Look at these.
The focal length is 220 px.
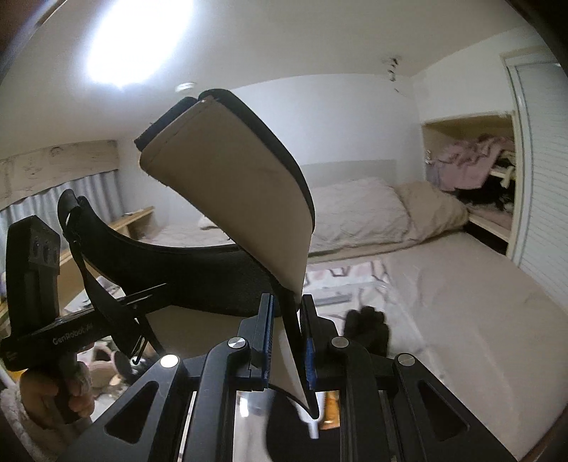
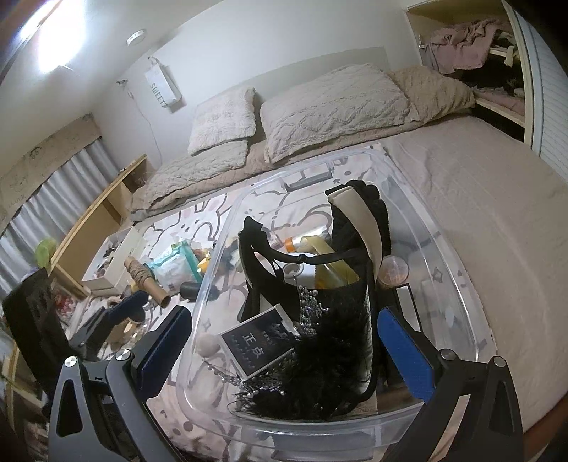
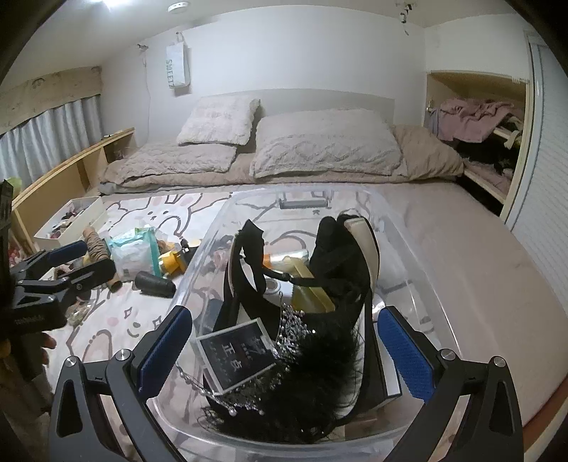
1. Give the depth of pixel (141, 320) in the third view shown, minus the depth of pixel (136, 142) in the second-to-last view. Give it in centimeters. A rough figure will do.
-83 cm.
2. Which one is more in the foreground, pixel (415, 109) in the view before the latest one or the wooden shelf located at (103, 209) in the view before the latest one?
Pixel (415, 109) in the view before the latest one.
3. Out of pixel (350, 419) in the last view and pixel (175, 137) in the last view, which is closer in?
Pixel (350, 419) in the last view.
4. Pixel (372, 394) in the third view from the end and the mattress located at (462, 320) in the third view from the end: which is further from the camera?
The mattress located at (462, 320) in the third view from the end.
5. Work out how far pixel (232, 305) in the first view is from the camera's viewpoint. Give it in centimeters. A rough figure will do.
16 cm.
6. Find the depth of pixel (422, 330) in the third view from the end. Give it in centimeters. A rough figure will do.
47 cm.
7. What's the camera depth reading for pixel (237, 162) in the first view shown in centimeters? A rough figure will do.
8 cm.
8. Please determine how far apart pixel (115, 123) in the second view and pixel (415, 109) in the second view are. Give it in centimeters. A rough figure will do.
189 cm.
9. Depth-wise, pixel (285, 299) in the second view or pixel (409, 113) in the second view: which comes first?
Pixel (285, 299) in the second view.
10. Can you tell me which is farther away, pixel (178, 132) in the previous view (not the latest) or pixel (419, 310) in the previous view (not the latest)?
Pixel (178, 132) in the previous view (not the latest).
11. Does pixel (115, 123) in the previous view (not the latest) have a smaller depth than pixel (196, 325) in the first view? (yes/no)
No.
